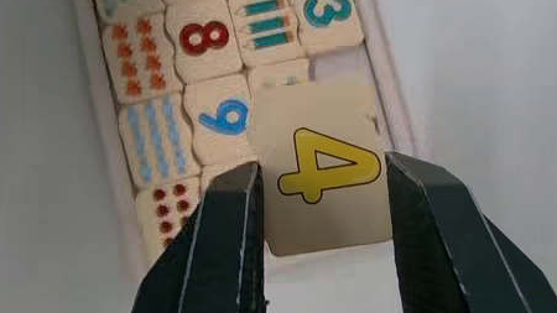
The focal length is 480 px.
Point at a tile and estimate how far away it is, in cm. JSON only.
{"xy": [199, 30], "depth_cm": 20.5}
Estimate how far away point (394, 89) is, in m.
0.210
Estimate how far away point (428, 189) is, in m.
0.078
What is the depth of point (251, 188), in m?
0.086
